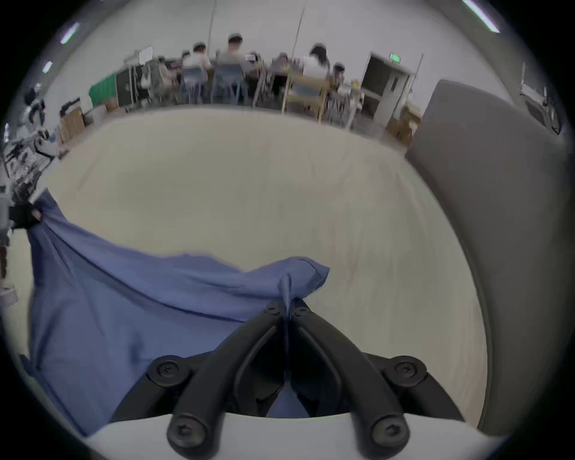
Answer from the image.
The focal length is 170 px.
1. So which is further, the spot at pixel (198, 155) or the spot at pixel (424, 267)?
spot at pixel (198, 155)
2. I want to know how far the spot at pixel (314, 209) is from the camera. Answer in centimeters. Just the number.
30.6
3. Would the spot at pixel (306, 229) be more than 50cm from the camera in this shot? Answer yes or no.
no
